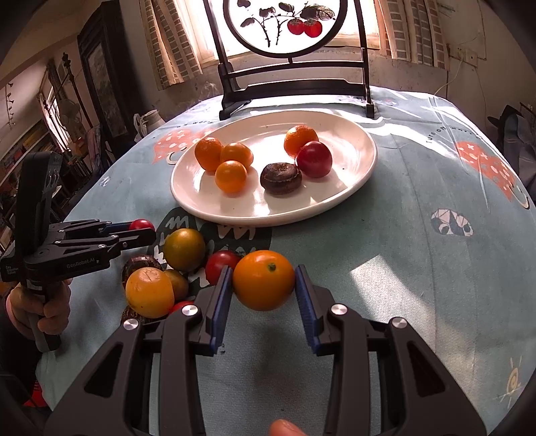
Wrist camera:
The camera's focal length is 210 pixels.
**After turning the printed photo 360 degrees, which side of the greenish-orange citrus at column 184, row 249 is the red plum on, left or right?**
right

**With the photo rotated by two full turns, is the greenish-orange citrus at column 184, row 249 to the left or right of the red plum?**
left

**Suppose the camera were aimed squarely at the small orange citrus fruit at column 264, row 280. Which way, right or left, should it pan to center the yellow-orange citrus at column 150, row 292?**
left

